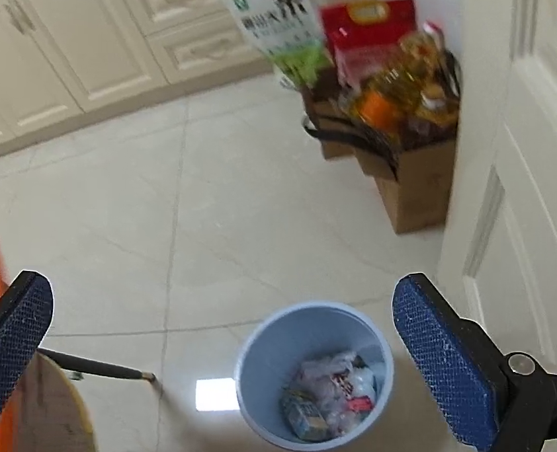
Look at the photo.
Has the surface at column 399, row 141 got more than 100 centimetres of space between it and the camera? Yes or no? no
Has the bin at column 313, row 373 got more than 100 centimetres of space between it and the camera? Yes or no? no
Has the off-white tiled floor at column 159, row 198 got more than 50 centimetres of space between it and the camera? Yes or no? yes
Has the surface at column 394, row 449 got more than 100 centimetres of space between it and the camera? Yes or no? no
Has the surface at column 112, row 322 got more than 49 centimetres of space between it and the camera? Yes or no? yes
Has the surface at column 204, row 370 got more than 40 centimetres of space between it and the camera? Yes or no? yes
